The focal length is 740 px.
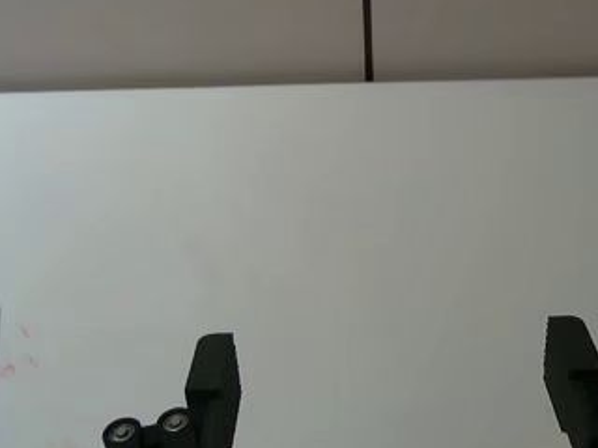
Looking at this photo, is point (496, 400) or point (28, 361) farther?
point (28, 361)

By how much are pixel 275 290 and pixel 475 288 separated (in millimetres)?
84

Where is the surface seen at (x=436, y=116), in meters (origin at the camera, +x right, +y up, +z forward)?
(0.071, 0.056, 0.374)

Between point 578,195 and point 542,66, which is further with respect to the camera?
point 542,66

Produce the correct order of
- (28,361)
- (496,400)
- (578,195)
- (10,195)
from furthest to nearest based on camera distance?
(10,195), (578,195), (28,361), (496,400)

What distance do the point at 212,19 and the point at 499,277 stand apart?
0.200 meters

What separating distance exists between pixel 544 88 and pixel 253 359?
0.212 meters

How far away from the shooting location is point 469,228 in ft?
1.077

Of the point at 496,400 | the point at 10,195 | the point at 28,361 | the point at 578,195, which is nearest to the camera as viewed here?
the point at 496,400

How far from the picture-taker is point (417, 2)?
0.367 m

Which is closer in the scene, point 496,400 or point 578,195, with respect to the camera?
point 496,400

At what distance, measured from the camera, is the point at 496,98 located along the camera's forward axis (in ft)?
1.246

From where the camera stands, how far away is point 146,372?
0.975 ft

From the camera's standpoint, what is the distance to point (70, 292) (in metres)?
0.324

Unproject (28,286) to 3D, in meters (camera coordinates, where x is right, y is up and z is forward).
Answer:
(-0.114, -0.026, 0.328)

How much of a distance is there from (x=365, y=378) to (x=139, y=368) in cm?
8.8

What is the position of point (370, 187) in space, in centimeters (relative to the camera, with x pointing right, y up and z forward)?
(3.4, 1.7, 34.7)

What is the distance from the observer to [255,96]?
39.8 centimetres

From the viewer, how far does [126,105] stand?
0.401 metres

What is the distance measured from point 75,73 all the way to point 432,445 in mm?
281

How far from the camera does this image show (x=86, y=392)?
29.3cm

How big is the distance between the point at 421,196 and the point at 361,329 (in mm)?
75

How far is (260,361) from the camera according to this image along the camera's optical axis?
296 mm
